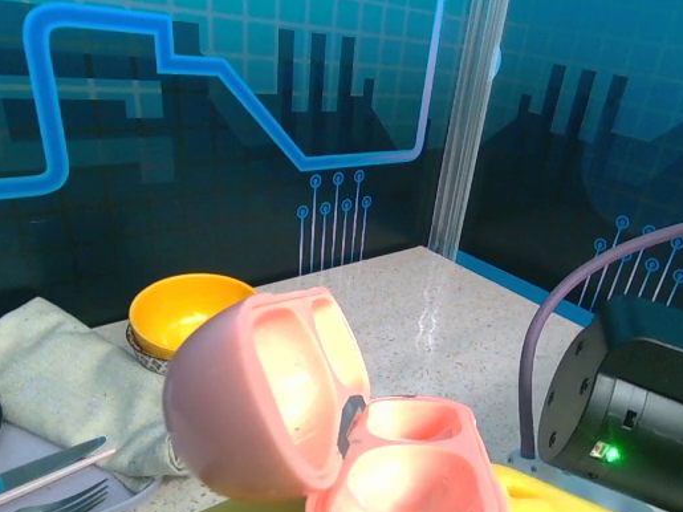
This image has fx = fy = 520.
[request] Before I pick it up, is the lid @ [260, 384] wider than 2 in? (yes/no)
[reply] no
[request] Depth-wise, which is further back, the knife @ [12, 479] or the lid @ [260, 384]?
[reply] the knife
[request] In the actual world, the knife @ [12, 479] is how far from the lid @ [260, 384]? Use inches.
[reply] 15.6 in
